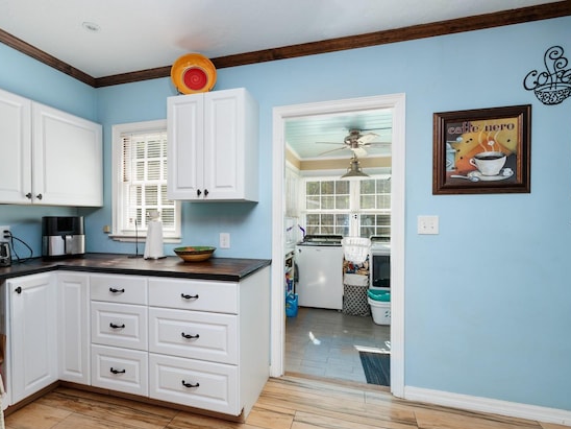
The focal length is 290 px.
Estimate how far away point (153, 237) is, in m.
2.348
